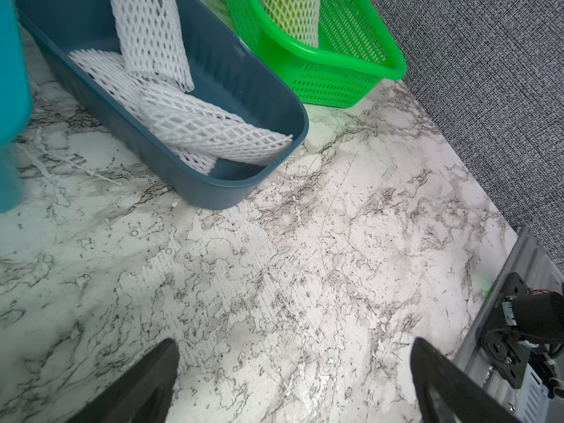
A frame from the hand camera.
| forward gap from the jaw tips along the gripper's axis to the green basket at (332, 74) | 29.7 centimeters |
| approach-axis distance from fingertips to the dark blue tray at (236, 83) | 25.0 centimeters |
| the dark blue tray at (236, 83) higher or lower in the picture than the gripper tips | Higher |
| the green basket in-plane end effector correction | Right: 5.8 centimeters, up: 10.3 centimeters |
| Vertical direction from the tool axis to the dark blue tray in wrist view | Up |
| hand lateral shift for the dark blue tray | Left: 6.1 centimeters |
